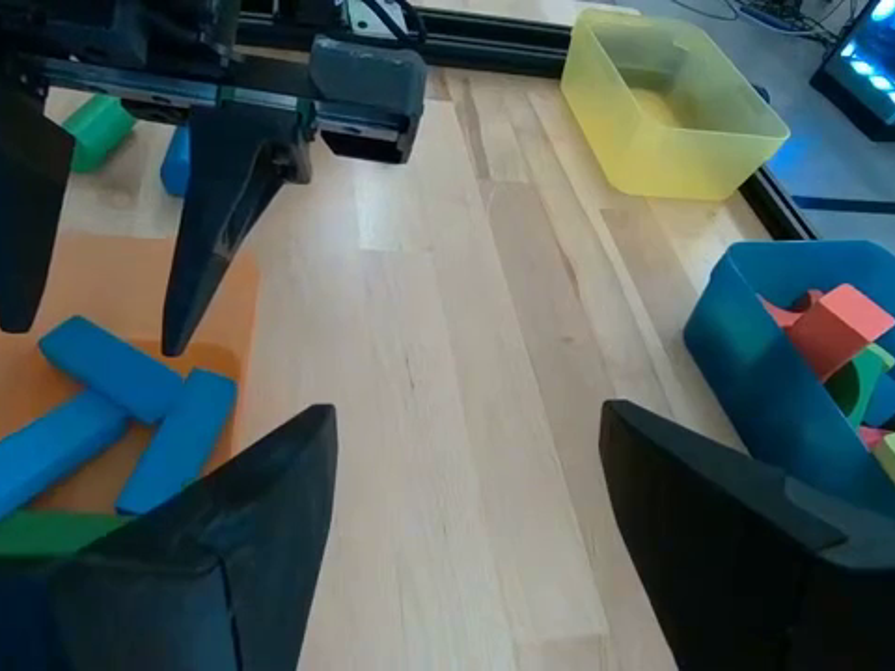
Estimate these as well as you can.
[request] After mirroring the image top-to-bottom, is the green block at (x=38, y=532) on the left or right side?
[reply] left
[request] If the robot kept only the left half of the image, would the green block at (x=38, y=532) still be visible?
[reply] yes
[request] In a per-half count of items, which half's total, right or left, does the long blue block at (x=82, y=351) not add to?
[reply] right
